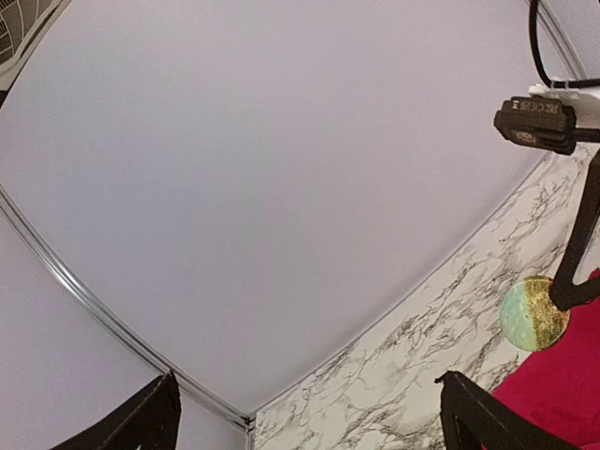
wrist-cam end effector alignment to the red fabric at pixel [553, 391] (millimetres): right by 271; down by 175
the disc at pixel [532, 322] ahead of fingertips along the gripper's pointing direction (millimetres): 44
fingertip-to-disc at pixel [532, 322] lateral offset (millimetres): right by 124
